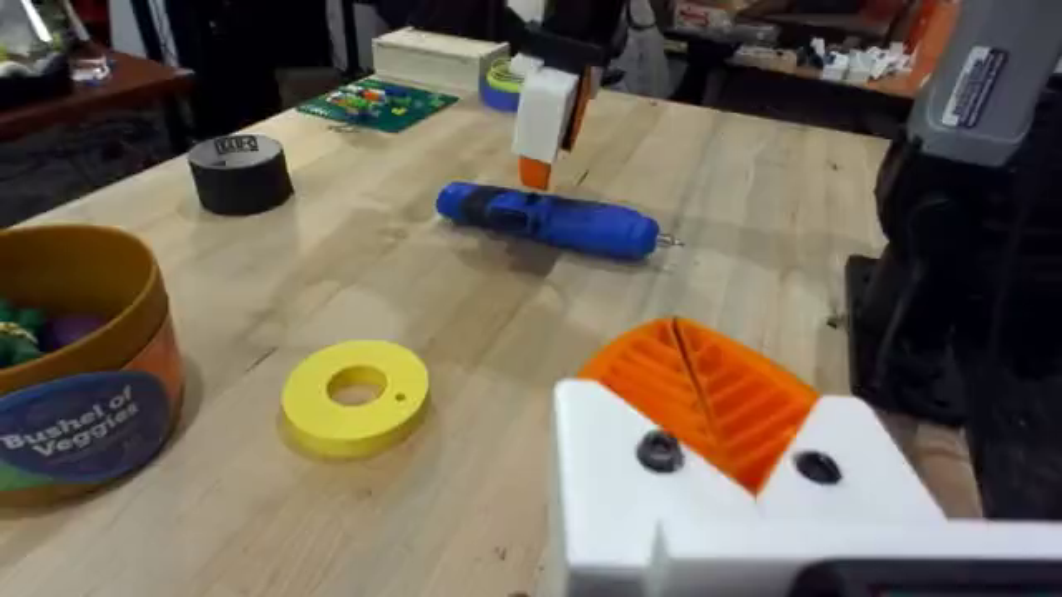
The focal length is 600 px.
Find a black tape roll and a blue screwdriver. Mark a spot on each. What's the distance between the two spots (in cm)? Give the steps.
Black tape roll: pixel (238, 171), depth ≈ 55.4 cm
Blue screwdriver: pixel (548, 219), depth ≈ 53.2 cm
Offset in the image plane ≈ 28.7 cm
Depth offset = 55.4 − 53.2 = 2.2 cm
Distance = √(offset in the image plane² + depth offset²) = √(28.7² + 2.2²) = 28.8 cm
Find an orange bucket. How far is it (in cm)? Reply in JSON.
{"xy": [92, 413], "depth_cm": 29.0}
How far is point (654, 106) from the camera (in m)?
0.91
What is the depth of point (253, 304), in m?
0.46
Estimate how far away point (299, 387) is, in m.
0.37
